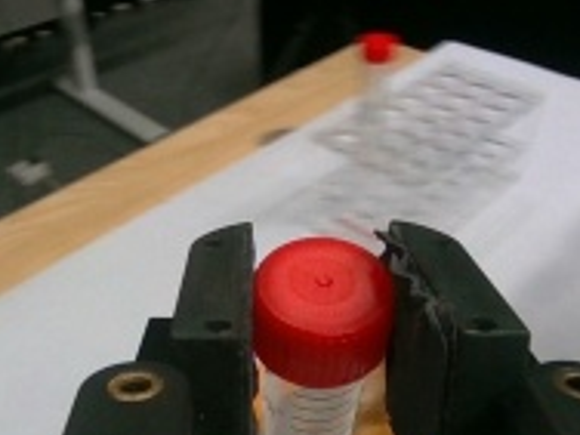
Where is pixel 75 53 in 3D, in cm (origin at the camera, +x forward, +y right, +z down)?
(185.1, -59.4, -45.0)

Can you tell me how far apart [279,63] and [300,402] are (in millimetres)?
1677

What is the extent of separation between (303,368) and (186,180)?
1.530 ft

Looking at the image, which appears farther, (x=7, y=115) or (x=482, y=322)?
(x=7, y=115)

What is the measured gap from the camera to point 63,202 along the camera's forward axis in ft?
1.711

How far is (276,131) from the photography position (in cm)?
61.6

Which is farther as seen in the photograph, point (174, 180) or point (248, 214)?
point (174, 180)

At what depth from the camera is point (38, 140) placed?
1772 mm

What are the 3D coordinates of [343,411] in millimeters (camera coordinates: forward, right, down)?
(105, 8, 31)

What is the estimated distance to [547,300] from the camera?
0.414 meters

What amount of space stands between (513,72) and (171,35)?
187.4 centimetres

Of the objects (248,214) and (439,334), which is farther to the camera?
(248,214)

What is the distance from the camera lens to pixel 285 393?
10.3 centimetres

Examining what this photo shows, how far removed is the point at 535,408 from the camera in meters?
0.068

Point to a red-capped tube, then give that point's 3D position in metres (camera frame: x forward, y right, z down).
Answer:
[313, 399], at (0.100, 0.003, 0.028)

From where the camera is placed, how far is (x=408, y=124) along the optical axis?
0.449 meters

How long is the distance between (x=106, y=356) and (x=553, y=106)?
0.457m

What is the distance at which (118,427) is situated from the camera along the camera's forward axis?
2.46 inches
